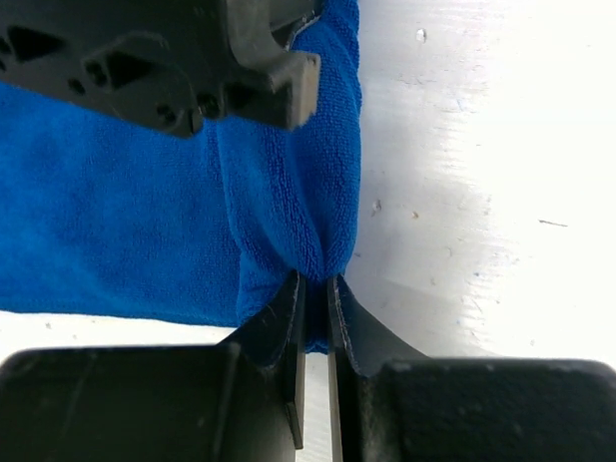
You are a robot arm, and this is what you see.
How much further from the lens than the point at (270, 123) is the point at (32, 300)? No need to be exact. Spell it out. fifteen centimetres
camera to the point at (371, 139) distance pls
No need to be exact. Spell it out. fifteen centimetres
What's the distance to the point at (466, 229) from the camera position? No need to be exact. Spell it out. fourteen centimetres
Between the point at (420, 4) and the point at (135, 106), which is further from where the shot was taken? the point at (420, 4)
Is the point at (564, 147) out past 5 centimetres from the camera? yep
For the log: distance between the point at (135, 106) and the point at (564, 147)? No need to be exact. Spell it out. fourteen centimetres
Let me check the distance from the point at (32, 300) to the point at (371, 139). No need to be exact. Spell it out. nineteen centimetres
